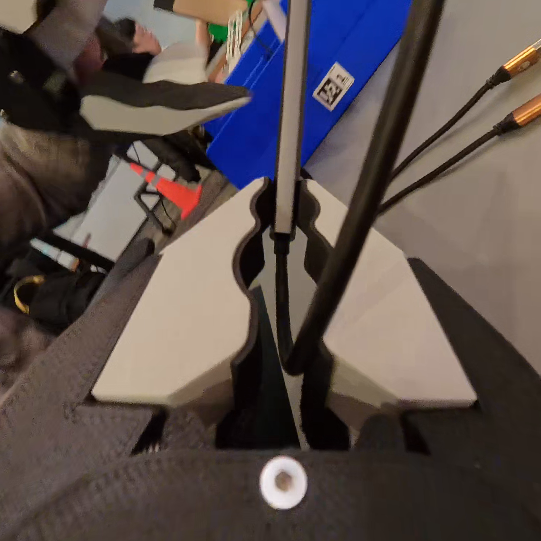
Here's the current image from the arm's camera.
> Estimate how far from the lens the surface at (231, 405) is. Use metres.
0.077 m
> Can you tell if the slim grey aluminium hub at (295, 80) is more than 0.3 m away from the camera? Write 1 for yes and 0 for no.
0
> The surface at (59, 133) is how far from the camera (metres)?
0.213 m
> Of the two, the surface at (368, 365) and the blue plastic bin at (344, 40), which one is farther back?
the blue plastic bin at (344, 40)
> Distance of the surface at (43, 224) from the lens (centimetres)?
44.6 cm
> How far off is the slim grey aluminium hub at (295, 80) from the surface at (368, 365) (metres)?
0.106 m
